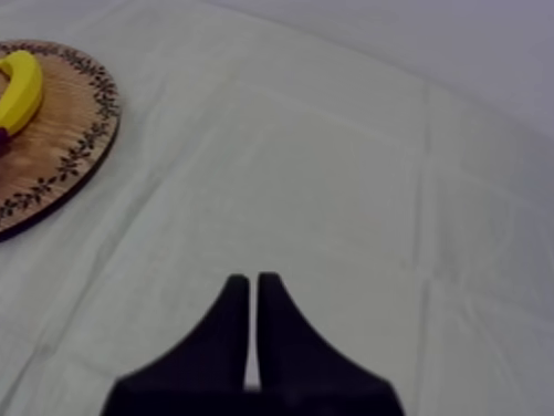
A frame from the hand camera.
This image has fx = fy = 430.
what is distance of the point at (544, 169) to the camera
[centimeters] About 52.2 centimeters.
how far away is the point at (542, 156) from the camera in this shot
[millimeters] About 545 millimeters.
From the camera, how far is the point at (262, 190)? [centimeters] About 37.2 centimeters.
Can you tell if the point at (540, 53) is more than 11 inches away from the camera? Yes.
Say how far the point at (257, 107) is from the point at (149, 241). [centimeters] About 20.5 centimeters.
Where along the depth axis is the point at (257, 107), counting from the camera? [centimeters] About 45.1 centimeters.
